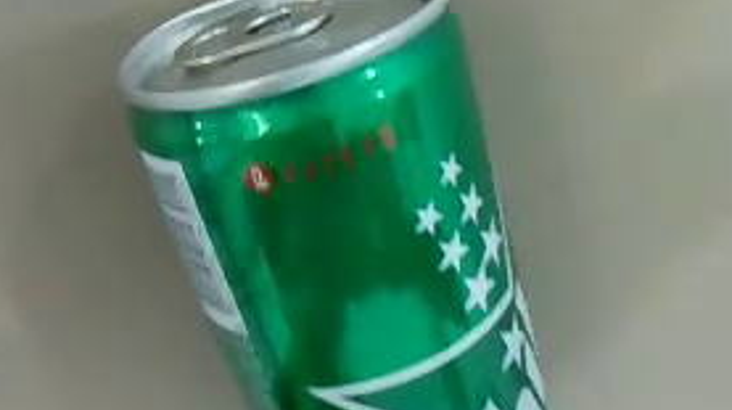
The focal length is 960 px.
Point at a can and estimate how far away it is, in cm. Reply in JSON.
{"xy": [307, 112], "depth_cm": 12.6}
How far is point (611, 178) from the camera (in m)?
0.20
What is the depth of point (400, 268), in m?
0.14
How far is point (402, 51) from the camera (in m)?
0.13
